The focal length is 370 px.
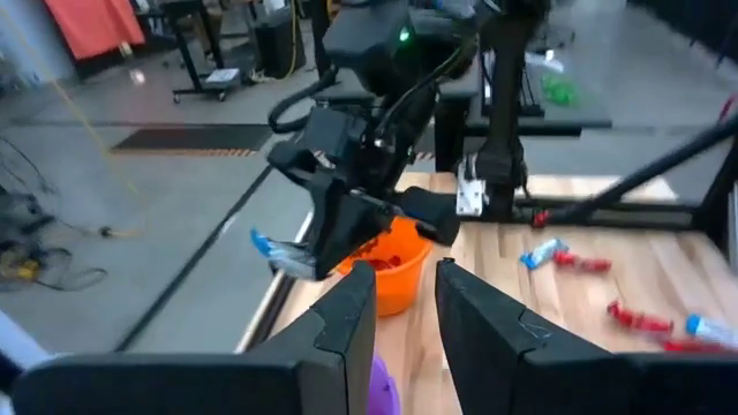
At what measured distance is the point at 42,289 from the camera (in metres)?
1.97

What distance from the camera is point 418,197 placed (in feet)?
0.97

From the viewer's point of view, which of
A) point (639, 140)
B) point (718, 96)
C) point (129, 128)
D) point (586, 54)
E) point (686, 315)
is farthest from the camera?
point (586, 54)

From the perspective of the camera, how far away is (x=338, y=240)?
1.045 ft

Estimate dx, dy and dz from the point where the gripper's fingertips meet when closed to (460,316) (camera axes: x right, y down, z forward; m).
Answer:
(0.009, 0.004, -0.027)

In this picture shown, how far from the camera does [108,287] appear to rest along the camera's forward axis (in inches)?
76.00

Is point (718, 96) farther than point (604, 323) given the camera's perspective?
Yes

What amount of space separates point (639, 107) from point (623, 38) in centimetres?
196.6

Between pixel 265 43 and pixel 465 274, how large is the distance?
4.64 meters

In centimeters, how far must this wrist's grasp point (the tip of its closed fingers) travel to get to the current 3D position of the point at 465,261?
59.7

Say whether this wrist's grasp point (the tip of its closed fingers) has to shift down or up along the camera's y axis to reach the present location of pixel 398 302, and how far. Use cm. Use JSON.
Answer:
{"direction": "down", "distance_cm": 12.1}

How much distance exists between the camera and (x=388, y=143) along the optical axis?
301 mm

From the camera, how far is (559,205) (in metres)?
0.75

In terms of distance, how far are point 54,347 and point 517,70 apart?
2.15 m

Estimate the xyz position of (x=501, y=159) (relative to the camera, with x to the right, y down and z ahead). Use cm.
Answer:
(22.7, -9.1, 65.8)

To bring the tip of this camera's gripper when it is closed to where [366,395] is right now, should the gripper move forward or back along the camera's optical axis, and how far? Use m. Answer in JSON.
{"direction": "back", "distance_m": 0.025}

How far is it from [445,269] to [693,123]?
3478 mm

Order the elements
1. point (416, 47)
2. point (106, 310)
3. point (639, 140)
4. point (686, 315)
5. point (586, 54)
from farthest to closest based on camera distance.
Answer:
1. point (586, 54)
2. point (639, 140)
3. point (106, 310)
4. point (686, 315)
5. point (416, 47)

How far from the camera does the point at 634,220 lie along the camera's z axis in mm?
698

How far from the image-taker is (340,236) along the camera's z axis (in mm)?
318

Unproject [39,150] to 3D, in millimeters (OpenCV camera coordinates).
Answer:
(-3028, -552, 3364)

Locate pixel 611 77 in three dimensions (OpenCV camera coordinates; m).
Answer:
(2.215, -1.233, 3.420)

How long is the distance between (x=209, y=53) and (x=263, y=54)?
2.133ft

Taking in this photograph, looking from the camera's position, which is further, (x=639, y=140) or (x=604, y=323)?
(x=639, y=140)

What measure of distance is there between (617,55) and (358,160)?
4669 mm

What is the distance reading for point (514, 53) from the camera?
0.54 m

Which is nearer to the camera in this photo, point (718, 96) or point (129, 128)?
point (718, 96)
